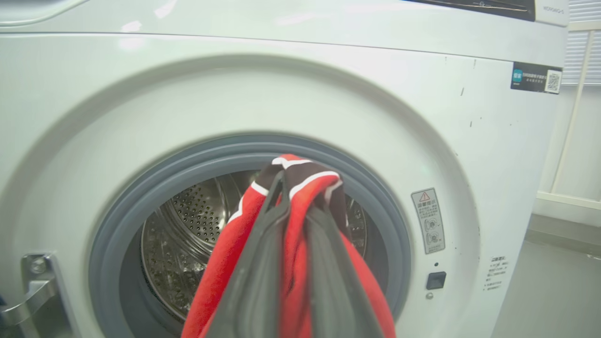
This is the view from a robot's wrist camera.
> I'm wondering how far the surface at (372, 18) is from the surface at (504, 228).
roughly 26.1 cm
> Length of the straight line joining the surface at (505, 251) and the surface at (333, 76)?
roughly 28.0 cm
> Find how much deeper the surface at (192, 232) is than the surface at (471, 231) in this image.
roughly 36.2 cm
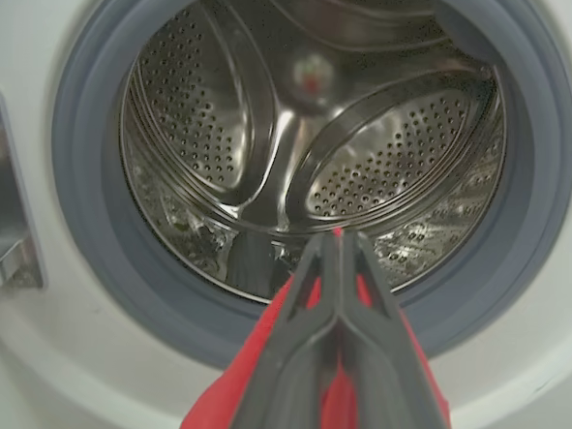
> I'm wondering how far the surface at (503, 195) is from the surface at (167, 66).
roughly 49.1 cm
> Length of the straight line joining the surface at (45, 321) and the surface at (149, 250)?
roughly 8.9 cm
> Find how much deeper the surface at (167, 66) is than the surface at (149, 250) in this image.
roughly 26.2 cm
